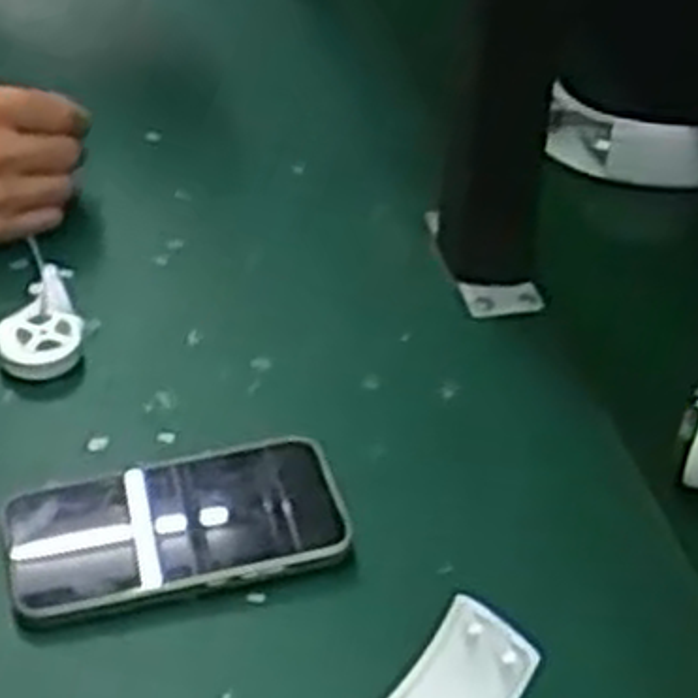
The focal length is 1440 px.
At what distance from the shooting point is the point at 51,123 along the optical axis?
2.682ft

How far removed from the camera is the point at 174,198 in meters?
0.883

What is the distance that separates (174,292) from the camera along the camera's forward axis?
81.4cm

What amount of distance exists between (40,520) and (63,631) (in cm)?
6.7

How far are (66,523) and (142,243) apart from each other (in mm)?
222

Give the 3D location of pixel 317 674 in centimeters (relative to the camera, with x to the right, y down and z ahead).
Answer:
(-1.4, 13.8, 61.6)

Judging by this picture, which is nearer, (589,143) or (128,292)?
(128,292)

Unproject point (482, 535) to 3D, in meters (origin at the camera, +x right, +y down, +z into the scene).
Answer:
(0.060, 0.085, 0.666)

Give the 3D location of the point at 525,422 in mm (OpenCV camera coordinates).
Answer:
(88, 37, 732)

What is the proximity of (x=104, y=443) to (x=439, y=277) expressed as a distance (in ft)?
0.746

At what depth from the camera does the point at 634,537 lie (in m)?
0.660

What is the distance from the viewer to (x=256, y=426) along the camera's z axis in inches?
28.62

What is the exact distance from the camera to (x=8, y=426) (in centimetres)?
72.1

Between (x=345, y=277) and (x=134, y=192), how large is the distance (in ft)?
0.502

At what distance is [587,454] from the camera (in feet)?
2.317

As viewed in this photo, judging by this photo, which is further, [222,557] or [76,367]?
[76,367]

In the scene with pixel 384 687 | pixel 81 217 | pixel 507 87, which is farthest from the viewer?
pixel 507 87

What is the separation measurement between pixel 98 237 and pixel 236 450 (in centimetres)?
20.8

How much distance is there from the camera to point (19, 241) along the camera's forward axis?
0.829 m

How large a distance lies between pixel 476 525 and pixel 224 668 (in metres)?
0.135

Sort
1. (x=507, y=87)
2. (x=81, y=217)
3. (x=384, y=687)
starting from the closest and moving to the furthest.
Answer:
1. (x=384, y=687)
2. (x=81, y=217)
3. (x=507, y=87)

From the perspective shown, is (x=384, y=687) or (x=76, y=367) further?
(x=76, y=367)

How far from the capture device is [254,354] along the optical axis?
2.517 feet
